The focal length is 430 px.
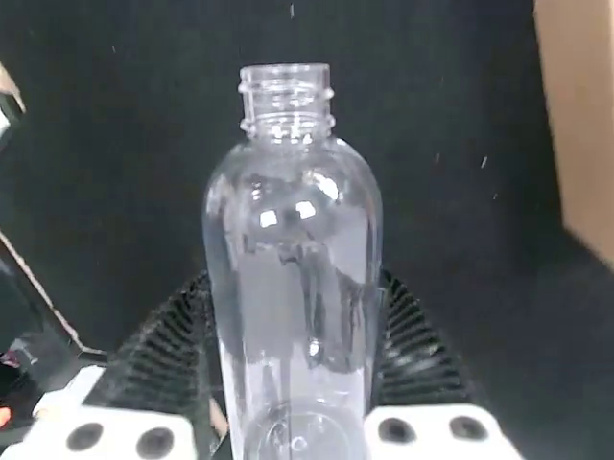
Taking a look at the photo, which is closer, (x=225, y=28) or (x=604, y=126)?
(x=604, y=126)

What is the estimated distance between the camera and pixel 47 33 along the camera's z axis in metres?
0.180

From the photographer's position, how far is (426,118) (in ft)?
0.621

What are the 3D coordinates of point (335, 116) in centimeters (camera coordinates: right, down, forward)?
(1.5, -4.7, 19.0)

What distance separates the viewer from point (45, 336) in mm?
251

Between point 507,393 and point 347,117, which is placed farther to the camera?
point 507,393

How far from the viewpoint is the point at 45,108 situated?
19.4 centimetres

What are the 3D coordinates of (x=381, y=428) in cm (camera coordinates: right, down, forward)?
(1.7, 4.4, 9.5)

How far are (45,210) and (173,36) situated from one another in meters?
0.109

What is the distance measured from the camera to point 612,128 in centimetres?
13.9

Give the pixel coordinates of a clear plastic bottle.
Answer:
[293,221]

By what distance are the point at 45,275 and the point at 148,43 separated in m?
0.136

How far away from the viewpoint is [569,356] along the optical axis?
9.54 inches

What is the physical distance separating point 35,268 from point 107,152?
82 mm

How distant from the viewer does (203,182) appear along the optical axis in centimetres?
20.6

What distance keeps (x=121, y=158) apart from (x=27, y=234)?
7.1 cm

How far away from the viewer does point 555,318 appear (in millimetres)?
232
